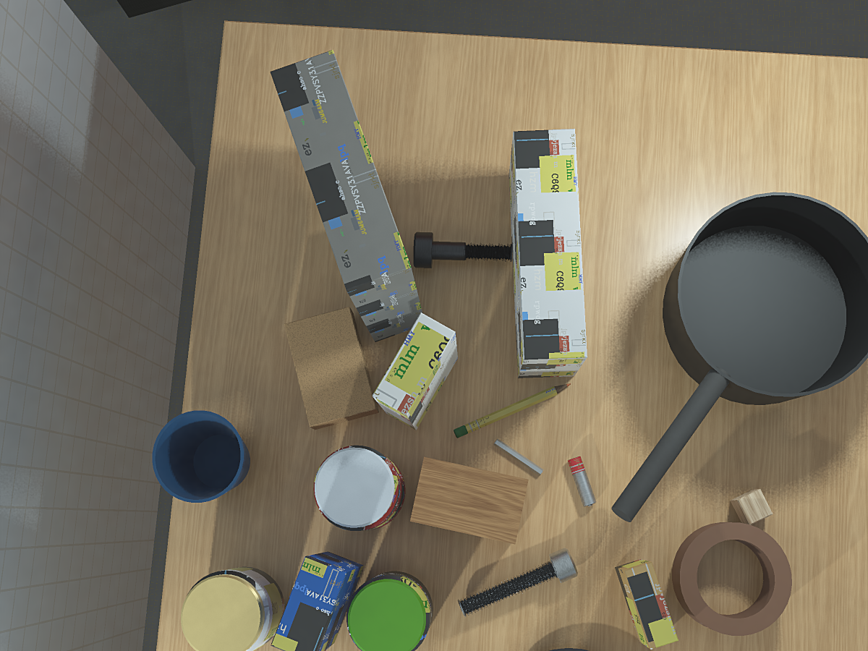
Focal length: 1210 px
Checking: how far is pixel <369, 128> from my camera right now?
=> 1.32 metres.
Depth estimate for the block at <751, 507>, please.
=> 1.21 metres.
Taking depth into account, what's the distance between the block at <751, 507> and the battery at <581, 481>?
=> 0.17 metres.
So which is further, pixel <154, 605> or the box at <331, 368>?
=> Pixel <154, 605>.
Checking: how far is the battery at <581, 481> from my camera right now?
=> 1.24 metres.
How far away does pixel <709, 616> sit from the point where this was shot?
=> 1.18 metres.
